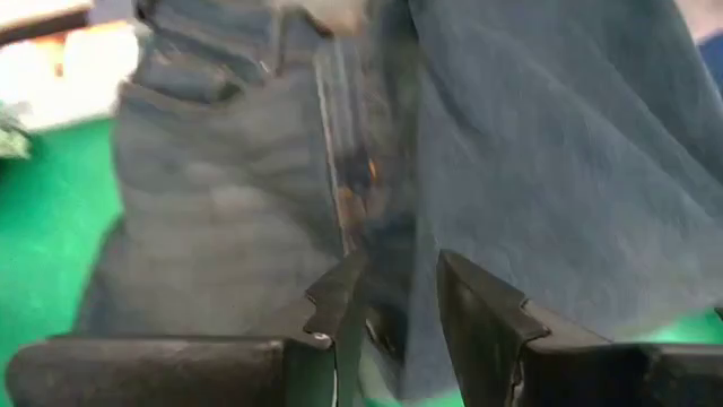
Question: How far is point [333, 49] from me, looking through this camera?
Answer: 22.5 cm

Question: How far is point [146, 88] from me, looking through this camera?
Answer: 29.8 cm

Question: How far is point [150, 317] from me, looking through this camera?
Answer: 24.6 cm

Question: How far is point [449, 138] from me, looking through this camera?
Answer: 20.4 cm

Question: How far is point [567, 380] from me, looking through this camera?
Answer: 4.9 cm

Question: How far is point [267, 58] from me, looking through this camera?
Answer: 28.2 cm

